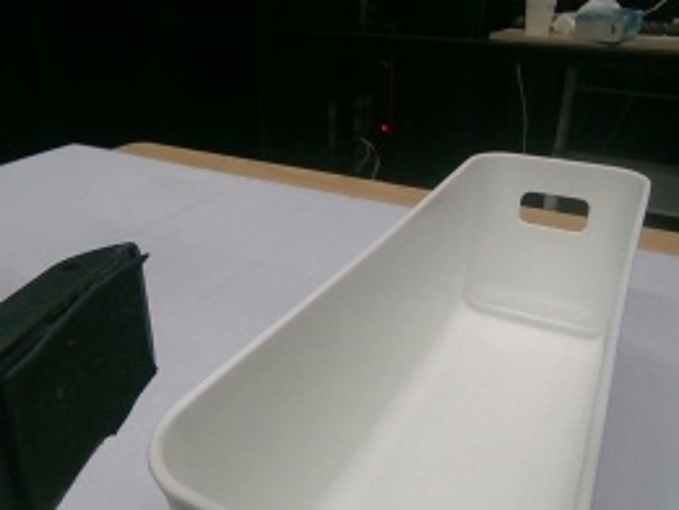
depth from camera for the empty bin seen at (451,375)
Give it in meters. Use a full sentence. Measured from the camera, the empty bin seen at (451,375) is 0.307m away.
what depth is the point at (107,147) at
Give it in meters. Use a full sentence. The estimated depth of the point at (107,147) from the camera is 1.621m.
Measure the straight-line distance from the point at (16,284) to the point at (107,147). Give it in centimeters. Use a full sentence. The 3D distance between the point at (16,284) and the point at (107,147) comes to 132.7cm.
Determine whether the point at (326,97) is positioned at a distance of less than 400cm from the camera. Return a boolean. true
